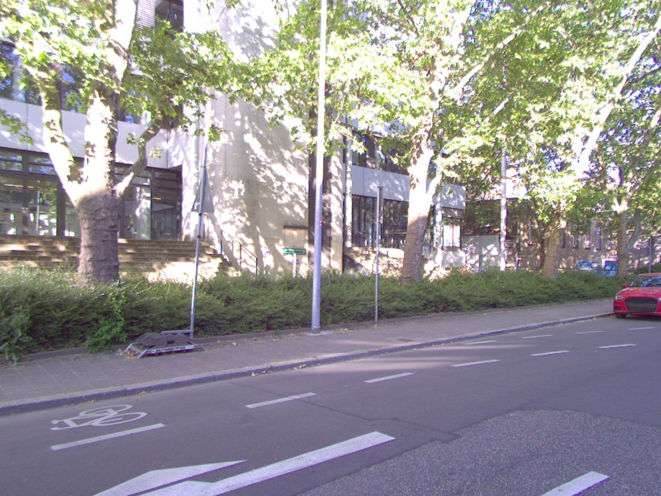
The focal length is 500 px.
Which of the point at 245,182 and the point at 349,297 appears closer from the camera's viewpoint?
the point at 349,297

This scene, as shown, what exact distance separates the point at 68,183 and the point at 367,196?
2602 cm

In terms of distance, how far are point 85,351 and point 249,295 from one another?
3711mm

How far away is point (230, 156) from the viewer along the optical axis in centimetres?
1897

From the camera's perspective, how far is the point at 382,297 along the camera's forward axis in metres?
12.9

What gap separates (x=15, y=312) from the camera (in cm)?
664

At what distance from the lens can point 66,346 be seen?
7.37 m

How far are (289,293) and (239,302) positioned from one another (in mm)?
1517

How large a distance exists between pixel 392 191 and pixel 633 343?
75.2 ft

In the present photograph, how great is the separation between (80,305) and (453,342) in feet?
23.0

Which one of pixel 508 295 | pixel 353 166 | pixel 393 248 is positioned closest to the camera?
pixel 508 295

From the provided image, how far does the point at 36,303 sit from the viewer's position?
7.14 meters

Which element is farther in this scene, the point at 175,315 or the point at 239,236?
the point at 239,236

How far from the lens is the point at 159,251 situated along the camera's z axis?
645 inches

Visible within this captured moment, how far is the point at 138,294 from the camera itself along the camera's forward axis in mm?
8237

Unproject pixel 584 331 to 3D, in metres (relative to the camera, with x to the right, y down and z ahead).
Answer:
(5.97, 1.91, 11.93)

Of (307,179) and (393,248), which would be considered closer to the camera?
(307,179)

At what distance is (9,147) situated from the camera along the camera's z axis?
17871 mm

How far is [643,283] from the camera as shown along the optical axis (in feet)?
56.8

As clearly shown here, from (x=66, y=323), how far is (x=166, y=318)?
64.9 inches

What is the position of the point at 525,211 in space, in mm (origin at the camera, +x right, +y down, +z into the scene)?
(19133, -3471, 49929)

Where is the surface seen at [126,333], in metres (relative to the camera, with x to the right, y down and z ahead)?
(-3.37, 1.34, 7.95)

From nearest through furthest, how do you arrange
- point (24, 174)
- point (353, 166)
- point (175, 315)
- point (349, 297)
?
point (175, 315), point (349, 297), point (24, 174), point (353, 166)
